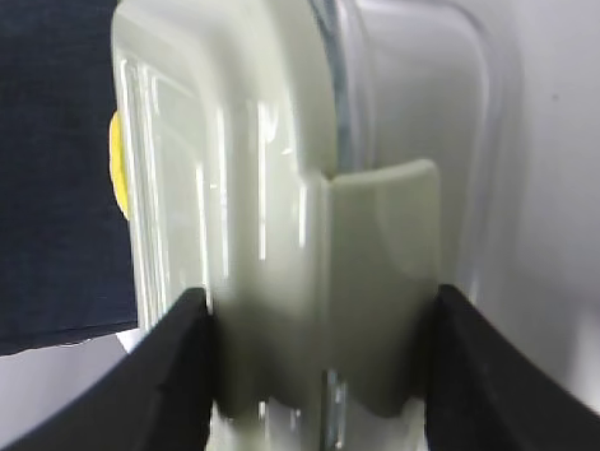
### What's the depth to the surface at <399, 366>?
(A) 5cm (B) 10cm (C) 2cm (D) 1cm
B

### Which object lies further away from the lens, the surface at <173, 326> or the surface at <577, 442>?
(A) the surface at <173, 326> (B) the surface at <577, 442>
A

### Which is nearer to us in this shot, the lunch box located at <259, 170> or the surface at <156, 1>?
(A) the lunch box located at <259, 170> (B) the surface at <156, 1>
A

### Depth estimate for the surface at <473, 356>, please.
(A) 2cm (B) 1cm (C) 9cm (D) 4cm
C

### What's the distance to the surface at <252, 107> from the camera position?
(A) 10cm (B) 5cm (C) 17cm
A

